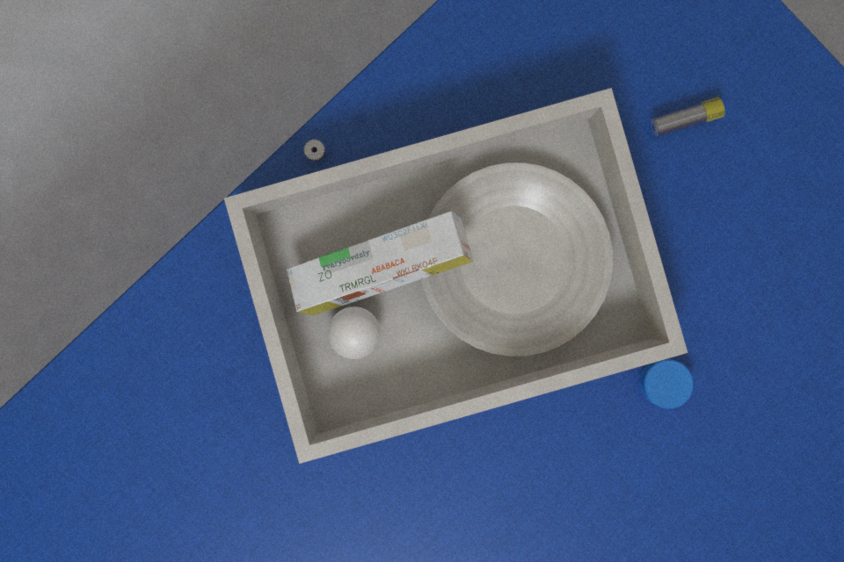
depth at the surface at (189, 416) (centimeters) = 95.9
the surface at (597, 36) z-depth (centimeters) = 96.3
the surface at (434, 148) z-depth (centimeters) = 88.7
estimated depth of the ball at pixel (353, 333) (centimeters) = 90.5
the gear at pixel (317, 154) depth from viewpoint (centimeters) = 94.9
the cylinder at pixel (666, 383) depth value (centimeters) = 93.7
